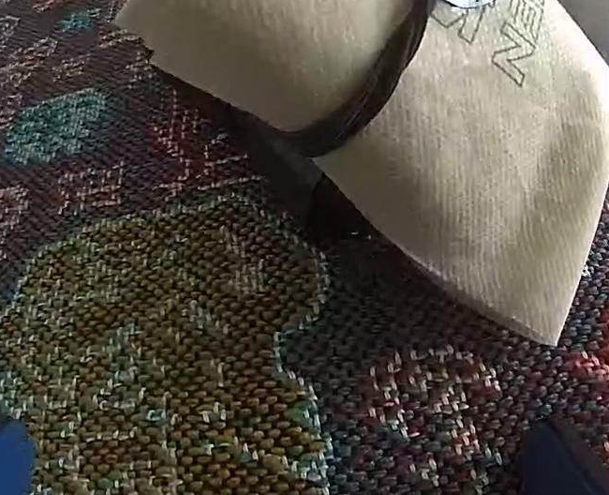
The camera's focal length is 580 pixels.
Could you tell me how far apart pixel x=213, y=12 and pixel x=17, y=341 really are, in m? 0.108 m or so.
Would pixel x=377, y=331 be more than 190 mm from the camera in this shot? No.
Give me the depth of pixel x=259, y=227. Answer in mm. 158 mm.
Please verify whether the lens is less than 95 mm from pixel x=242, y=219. No.
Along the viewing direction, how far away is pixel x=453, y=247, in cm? About 11.5 cm.
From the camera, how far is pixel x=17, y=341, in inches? I'd say 5.6 in.
